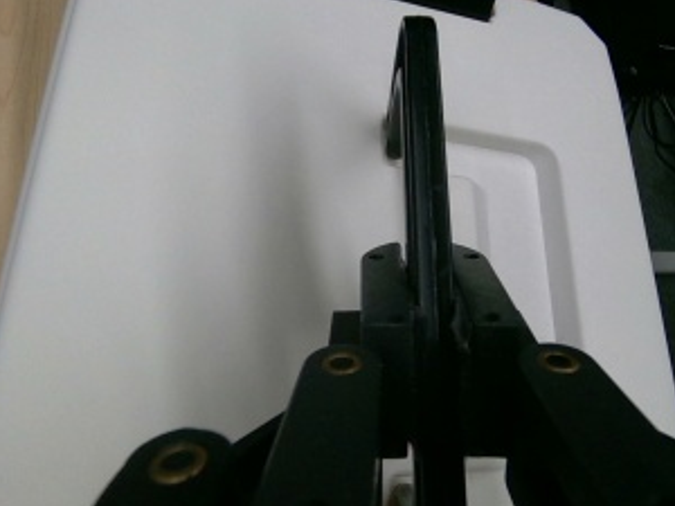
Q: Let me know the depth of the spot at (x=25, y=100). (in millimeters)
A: 321
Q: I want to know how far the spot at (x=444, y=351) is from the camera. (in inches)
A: 3.4
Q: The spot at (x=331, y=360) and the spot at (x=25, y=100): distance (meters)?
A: 0.333
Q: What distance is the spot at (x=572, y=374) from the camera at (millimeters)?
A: 67
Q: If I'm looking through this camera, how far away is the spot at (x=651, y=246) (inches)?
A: 54.6
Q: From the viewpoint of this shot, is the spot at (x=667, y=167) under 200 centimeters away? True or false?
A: True
